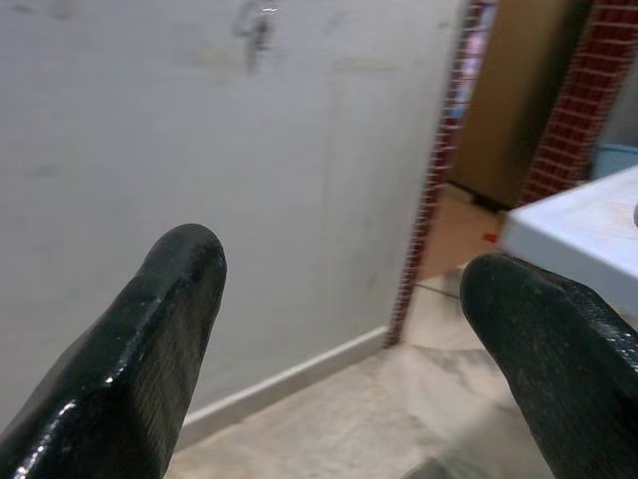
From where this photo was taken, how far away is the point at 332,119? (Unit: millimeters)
801 millimeters
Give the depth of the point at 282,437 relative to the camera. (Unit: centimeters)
97.8 centimeters
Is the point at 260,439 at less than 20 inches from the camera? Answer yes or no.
no
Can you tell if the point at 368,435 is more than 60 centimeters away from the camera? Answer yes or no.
yes
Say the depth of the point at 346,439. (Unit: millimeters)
996 millimeters
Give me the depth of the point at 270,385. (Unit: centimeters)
101.6 centimeters
